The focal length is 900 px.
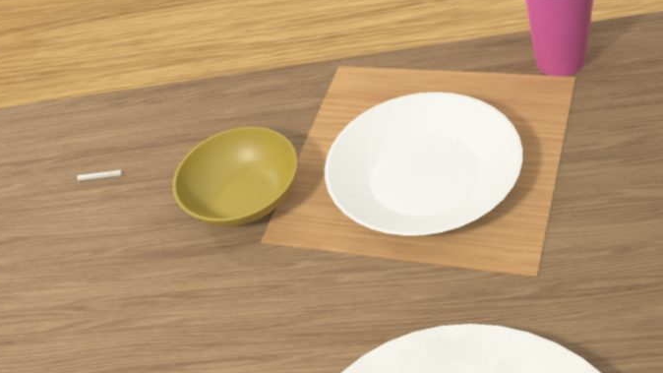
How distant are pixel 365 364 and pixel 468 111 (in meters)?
0.292

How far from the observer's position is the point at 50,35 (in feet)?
7.595

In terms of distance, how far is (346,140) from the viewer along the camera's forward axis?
0.871 metres

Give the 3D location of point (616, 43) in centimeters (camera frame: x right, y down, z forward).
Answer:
(29.2, -14.6, 92.1)

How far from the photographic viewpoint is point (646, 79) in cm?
87.8

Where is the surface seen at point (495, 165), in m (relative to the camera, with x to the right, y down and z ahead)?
(0.150, -0.019, 0.823)

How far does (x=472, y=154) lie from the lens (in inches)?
33.40

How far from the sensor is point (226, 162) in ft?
2.945

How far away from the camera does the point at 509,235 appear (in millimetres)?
779

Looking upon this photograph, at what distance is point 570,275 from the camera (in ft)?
2.432

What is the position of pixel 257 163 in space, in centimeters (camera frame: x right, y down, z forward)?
(-7.4, -2.3, 89.4)

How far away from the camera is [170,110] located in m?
0.993

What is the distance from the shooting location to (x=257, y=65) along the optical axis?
6.736ft
